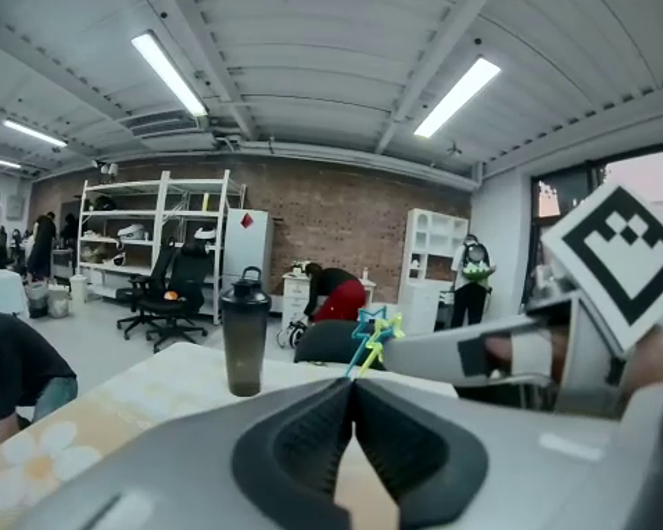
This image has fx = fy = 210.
Prompt: 5 metres — is the spot at pixel (430, 226) closer than that to the camera? Write 1 for yes and 0 for no.
Response: 1

Prompt: Which of the spot at pixel (444, 275) and the spot at pixel (171, 323) is at the front, depth-wise? Use a full sentence.
Response: Between the spot at pixel (444, 275) and the spot at pixel (171, 323), the one closer to the camera is the spot at pixel (171, 323).

Prompt: What distance is there between the spot at pixel (254, 203) and the spot at pixel (171, 323) (meters)? Roughly is fine. Use a full sentence.
Response: A string stretched from the spot at pixel (254, 203) to the spot at pixel (171, 323) would measure 2.0 metres.

Prompt: does the camera sit more than 1 metre from the spot at pixel (425, 131)
Write 1 for yes and 0 for no.
Response: 1

